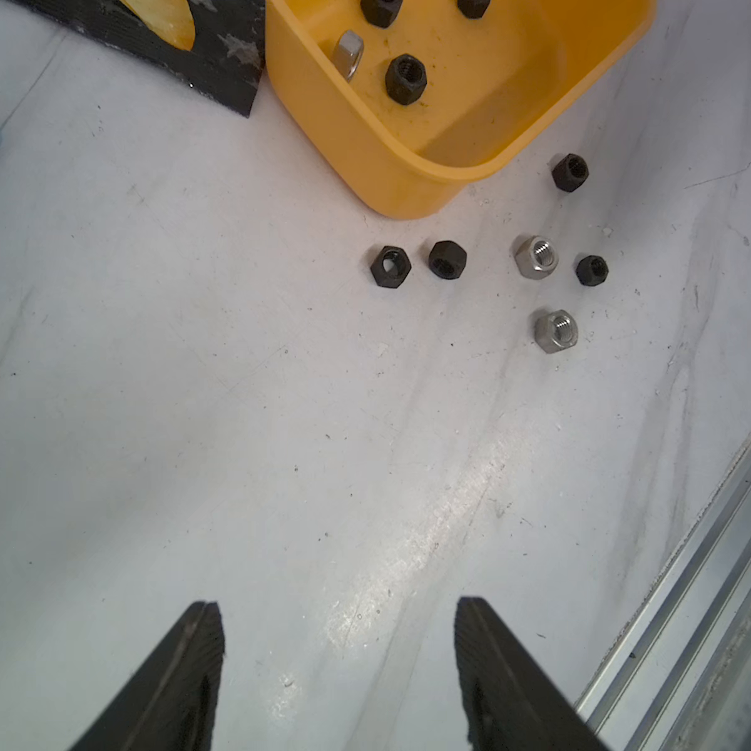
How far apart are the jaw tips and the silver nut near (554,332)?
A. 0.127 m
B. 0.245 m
B
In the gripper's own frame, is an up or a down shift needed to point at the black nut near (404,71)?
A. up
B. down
A
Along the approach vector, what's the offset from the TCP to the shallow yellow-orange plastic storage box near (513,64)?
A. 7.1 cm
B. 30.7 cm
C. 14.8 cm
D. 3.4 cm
B
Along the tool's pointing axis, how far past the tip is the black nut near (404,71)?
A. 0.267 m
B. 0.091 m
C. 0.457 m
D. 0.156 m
A
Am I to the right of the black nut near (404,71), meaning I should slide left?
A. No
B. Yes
A
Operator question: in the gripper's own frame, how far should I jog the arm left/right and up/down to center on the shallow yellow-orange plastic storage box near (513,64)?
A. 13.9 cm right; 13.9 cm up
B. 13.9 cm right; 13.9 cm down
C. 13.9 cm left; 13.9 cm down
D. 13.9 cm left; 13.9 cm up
A
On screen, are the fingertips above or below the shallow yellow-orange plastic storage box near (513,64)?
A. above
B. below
B
